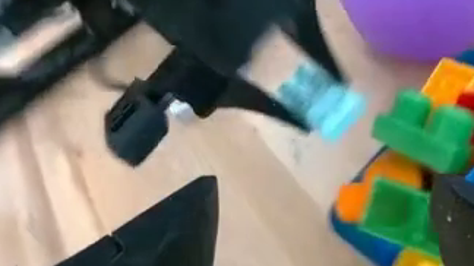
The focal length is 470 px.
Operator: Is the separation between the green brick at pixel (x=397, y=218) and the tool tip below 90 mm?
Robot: No
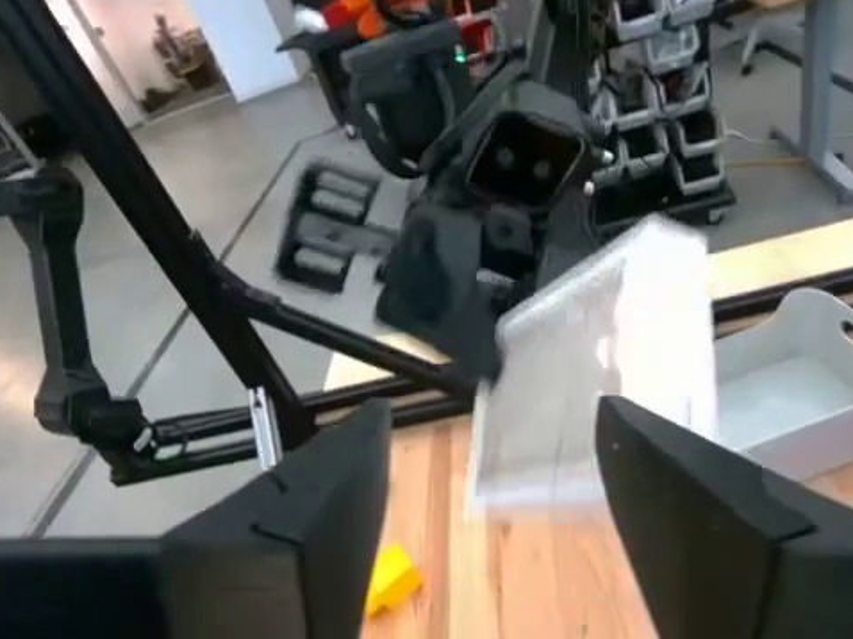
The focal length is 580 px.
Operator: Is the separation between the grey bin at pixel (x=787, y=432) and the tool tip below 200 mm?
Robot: No
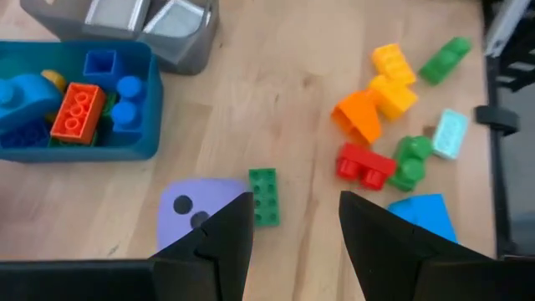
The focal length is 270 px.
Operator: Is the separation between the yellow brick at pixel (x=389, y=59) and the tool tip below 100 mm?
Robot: No
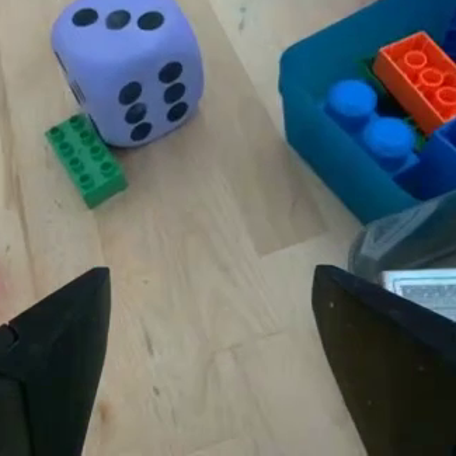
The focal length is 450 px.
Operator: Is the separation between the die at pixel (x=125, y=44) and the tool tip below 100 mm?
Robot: No
